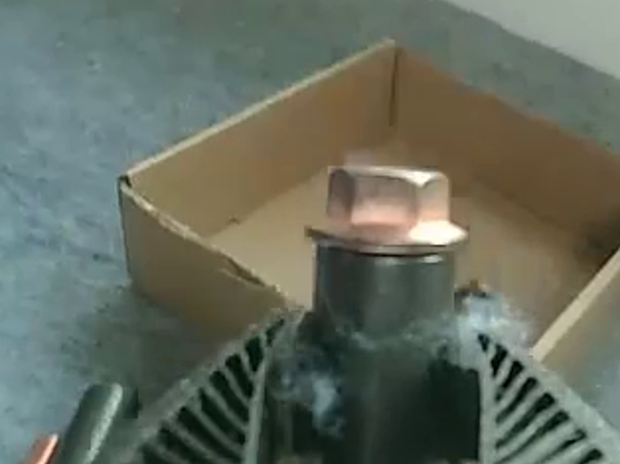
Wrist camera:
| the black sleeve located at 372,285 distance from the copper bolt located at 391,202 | 0.01 m |
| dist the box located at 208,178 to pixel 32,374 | 0.09 m |
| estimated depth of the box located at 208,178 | 0.35 m |
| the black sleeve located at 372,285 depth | 0.10 m |
